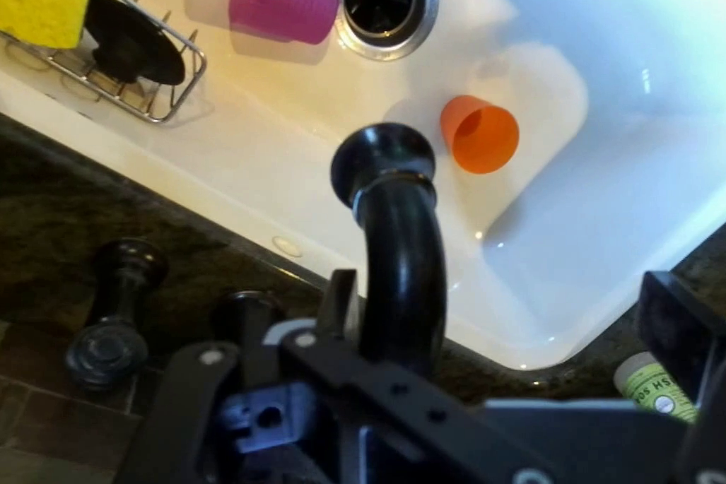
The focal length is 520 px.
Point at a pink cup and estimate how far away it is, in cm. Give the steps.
Pixel: (284, 7)
Edges: (229, 2), (336, 12)
Apparent size = √((336 - 229)² + (12 - 2)²) = 107 px
Actual size ≈ 9.7 cm
Depth = focal length · actual size / apparent size = 520 · 9.7 / 107 = 47.1 cm
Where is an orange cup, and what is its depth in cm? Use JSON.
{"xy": [481, 135], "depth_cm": 55.5}
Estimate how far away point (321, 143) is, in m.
0.571
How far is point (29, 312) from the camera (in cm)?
37.8
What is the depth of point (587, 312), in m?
0.579
